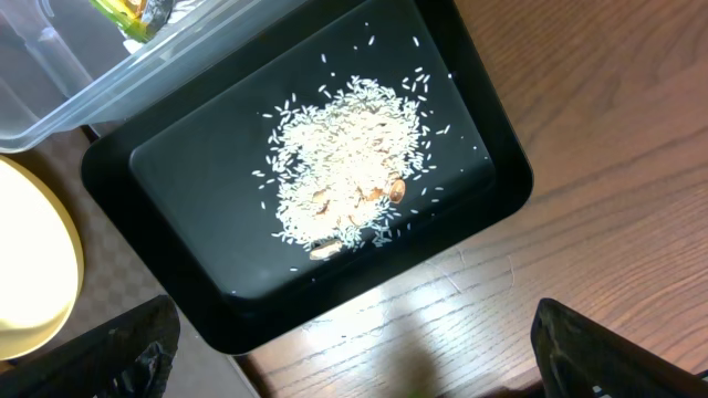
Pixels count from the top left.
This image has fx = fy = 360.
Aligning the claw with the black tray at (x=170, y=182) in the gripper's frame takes 143 millimeters left and 35 millimeters down.
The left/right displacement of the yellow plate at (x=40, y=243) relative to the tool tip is 257 millimeters left.
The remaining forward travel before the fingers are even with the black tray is 188 millimeters.
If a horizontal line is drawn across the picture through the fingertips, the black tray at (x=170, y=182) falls above it.
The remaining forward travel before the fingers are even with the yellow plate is 177 millimeters.
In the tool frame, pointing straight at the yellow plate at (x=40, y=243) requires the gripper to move down.
